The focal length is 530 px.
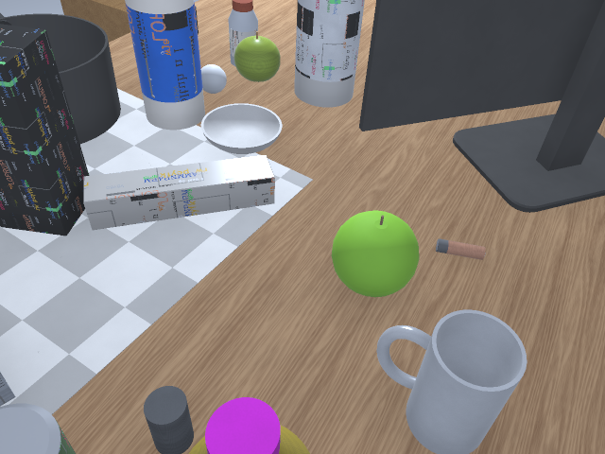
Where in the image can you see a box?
(178, 191)

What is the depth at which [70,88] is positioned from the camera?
0.615 metres

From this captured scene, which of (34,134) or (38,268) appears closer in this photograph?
(34,134)

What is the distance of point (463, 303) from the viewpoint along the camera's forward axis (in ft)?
1.672

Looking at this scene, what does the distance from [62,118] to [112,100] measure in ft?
0.589

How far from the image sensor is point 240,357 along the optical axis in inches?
18.04

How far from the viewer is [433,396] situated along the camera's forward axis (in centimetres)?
36.5

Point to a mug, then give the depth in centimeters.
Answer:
[446, 397], 35.3 centimeters

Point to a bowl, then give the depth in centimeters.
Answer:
(241, 128), 70.1 centimeters

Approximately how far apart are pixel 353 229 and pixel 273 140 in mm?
219

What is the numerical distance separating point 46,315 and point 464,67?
461mm

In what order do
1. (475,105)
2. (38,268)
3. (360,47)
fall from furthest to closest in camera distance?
(360,47)
(475,105)
(38,268)

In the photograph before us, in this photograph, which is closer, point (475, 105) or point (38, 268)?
point (38, 268)

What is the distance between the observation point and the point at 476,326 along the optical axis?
0.385 metres

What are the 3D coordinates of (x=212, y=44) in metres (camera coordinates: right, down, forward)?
(-0.147, -0.298, 0.878)

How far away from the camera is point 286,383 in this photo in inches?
17.38

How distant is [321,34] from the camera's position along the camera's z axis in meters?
0.685

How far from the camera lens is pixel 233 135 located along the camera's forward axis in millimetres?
687

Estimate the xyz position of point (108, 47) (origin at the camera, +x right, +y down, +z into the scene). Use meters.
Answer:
(-0.234, -0.217, 0.658)

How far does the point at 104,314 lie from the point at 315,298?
190 millimetres

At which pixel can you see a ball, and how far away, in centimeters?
[213, 78], 73.9 centimeters
